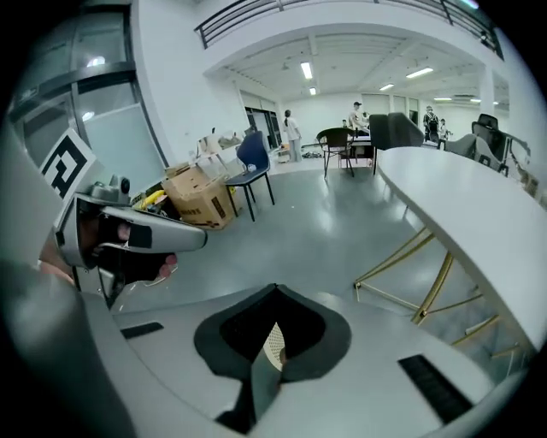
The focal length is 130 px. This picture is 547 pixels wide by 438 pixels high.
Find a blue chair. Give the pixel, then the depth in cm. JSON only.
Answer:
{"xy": [254, 168], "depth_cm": 145.8}

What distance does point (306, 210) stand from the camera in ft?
4.46

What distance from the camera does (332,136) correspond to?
1.47m

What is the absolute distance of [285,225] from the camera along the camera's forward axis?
123.9cm

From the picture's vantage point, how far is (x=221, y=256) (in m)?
1.10

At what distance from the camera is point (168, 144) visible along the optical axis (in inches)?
56.00

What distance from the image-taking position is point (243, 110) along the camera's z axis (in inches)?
117.60

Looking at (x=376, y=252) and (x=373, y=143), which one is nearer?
(x=376, y=252)

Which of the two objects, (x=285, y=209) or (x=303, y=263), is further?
(x=285, y=209)

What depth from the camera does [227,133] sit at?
173.1 centimetres

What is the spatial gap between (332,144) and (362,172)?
2.447 ft

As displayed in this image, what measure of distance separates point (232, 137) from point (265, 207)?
1210mm

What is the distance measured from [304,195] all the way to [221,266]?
1.26 meters

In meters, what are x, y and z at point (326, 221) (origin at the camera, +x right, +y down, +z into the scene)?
(0.470, 0.002, 1.140)

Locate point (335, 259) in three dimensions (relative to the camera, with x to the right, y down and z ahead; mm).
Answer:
(411, 262, 811)

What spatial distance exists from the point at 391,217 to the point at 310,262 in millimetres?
869

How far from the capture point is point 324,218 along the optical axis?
3.852 ft

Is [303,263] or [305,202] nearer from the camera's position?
[303,263]

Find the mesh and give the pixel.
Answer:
(273, 344)
